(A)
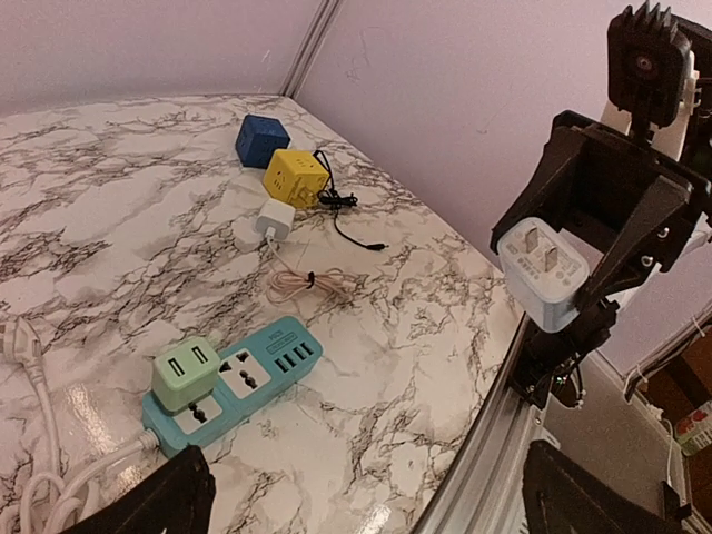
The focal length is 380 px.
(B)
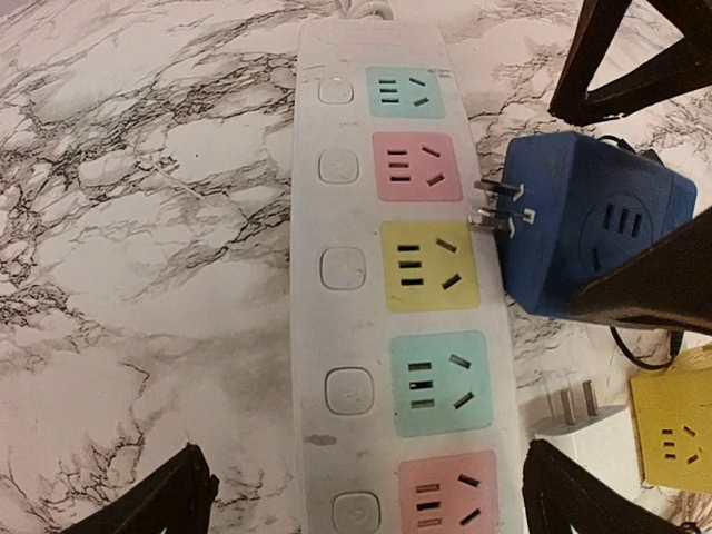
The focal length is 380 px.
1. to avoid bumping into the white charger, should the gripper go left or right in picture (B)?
left
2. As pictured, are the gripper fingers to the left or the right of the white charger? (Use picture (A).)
left
